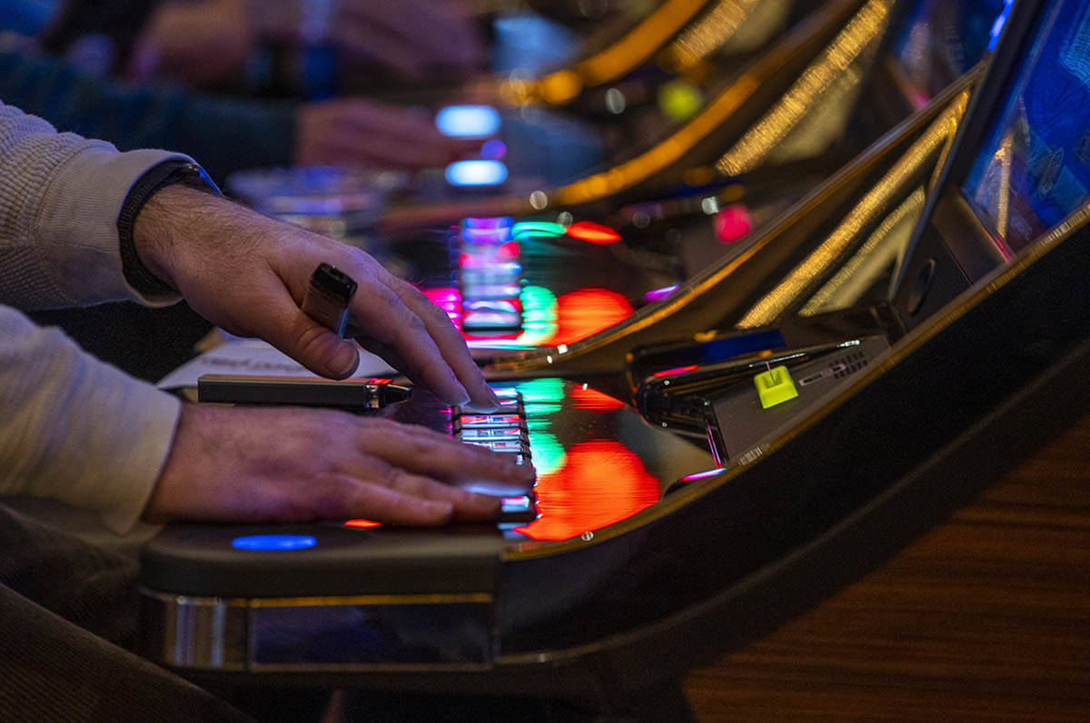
- depth to the black wristband at column 134, row 208: 27.6 inches.
- spatial distance the black wristband at column 134, row 208 to the spot at column 578, row 376: 8.5 inches.
- closer to viewer the spot at column 578, row 376 vs the spot at column 1086, row 336: The spot at column 1086, row 336.
- the spot at column 655, row 422 or the spot at column 668, row 577 farther away: The spot at column 655, row 422.
- Distance (the spot at column 668, row 577, the spot at column 655, row 422): 5.1 inches.
